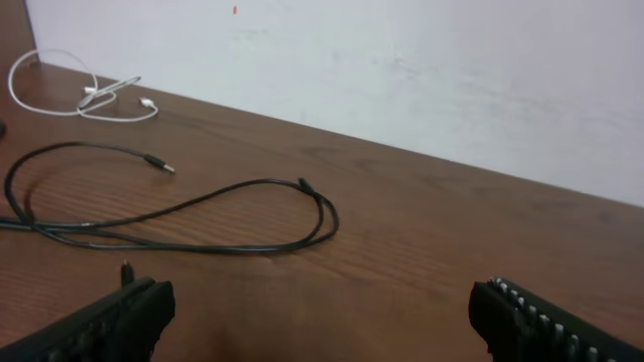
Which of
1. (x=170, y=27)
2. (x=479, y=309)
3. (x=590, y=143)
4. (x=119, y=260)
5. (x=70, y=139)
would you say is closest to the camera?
(x=479, y=309)

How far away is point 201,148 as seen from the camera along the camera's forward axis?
467mm

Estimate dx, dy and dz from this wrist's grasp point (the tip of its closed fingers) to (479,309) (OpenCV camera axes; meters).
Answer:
(0.048, 0.006, 0.004)

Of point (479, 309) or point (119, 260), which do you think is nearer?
point (479, 309)

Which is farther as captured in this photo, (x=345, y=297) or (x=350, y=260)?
(x=350, y=260)

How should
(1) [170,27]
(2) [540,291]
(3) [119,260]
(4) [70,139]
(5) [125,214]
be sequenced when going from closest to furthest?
(3) [119,260], (5) [125,214], (2) [540,291], (4) [70,139], (1) [170,27]

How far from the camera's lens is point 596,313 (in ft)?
1.178

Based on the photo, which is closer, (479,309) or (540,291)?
(479,309)

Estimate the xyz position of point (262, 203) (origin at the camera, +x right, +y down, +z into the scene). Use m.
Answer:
(-0.075, 0.027, 0.392)

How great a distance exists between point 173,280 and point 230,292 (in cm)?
4.9

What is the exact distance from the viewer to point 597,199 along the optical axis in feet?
2.071

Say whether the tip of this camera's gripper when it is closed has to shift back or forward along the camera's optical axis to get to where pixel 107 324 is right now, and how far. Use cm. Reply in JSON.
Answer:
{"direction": "back", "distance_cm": 2.4}

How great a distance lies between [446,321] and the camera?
30.5 centimetres

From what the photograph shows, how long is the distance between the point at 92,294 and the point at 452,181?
0.507 meters

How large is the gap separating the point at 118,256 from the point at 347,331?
20.9 cm

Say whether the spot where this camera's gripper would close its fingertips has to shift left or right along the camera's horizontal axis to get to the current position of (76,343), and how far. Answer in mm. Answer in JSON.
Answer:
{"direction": "left", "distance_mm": 48}

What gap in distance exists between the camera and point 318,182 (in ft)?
1.508

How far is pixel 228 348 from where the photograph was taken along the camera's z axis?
239 mm

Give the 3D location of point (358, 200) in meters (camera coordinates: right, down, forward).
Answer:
(0.046, 0.026, 0.443)

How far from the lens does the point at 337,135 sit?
61.2 centimetres

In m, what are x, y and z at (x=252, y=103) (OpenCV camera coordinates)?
(-0.134, -0.145, 0.602)

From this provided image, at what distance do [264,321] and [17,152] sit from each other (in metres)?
0.353

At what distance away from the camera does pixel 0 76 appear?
0.514 metres

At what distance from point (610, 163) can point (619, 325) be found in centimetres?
38.7

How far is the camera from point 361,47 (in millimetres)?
542

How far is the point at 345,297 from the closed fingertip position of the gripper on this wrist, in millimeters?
221

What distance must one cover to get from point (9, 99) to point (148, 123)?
18.9 cm
